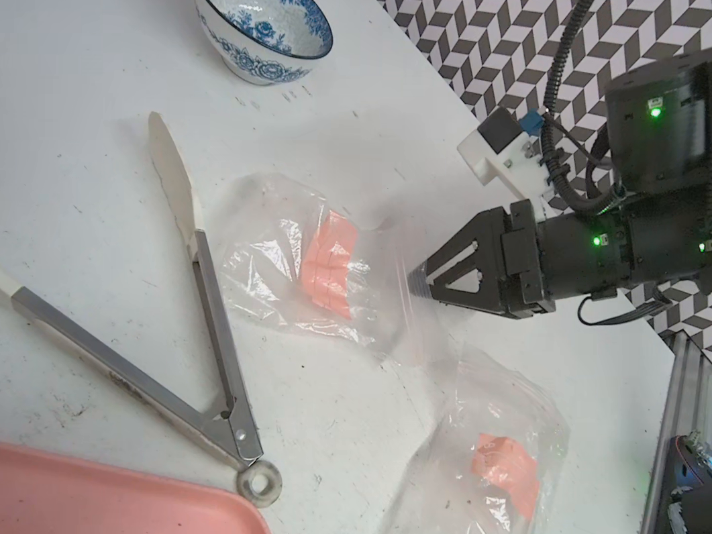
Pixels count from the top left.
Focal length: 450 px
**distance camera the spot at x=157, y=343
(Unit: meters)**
Approx. 0.263 meters.

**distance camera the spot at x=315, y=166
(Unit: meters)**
Approx. 0.415 meters.

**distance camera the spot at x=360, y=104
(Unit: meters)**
Approx. 0.511 meters.

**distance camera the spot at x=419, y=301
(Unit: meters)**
Approx. 0.391 meters.

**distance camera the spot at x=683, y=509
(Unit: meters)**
Approx. 0.377 meters.

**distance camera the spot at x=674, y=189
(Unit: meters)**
Approx. 0.256 meters.

